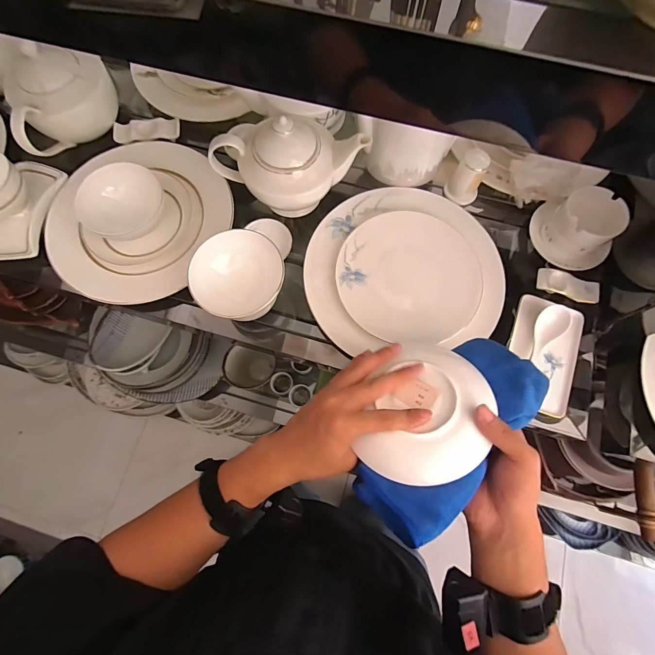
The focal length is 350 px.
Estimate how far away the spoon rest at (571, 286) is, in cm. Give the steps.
Edges: (536, 276), (599, 296)
Physical size ≈ 9.2 cm
Apparent size = √((599 - 536)² + (296 - 276)²) = 66 px
Depth = focal length · physical size / apparent size = 350 · 9.2 / 66 = 48.8 cm
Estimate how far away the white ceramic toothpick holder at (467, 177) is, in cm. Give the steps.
Edges: (485, 151), (453, 202)
Physical size ≈ 8.7 cm
Apparent size = √((485 - 453)² + (202 - 151)²) = 60 px
Depth = focal length · physical size / apparent size = 350 · 8.7 / 60 = 50.7 cm
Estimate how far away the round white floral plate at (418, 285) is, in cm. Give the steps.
Edges: (335, 277), (483, 277)
Physical size ≈ 20.2 cm
Apparent size = 483 - 335 = 148 px
Depth = focal length · physical size / apparent size = 350 · 20.2 / 148 = 47.8 cm
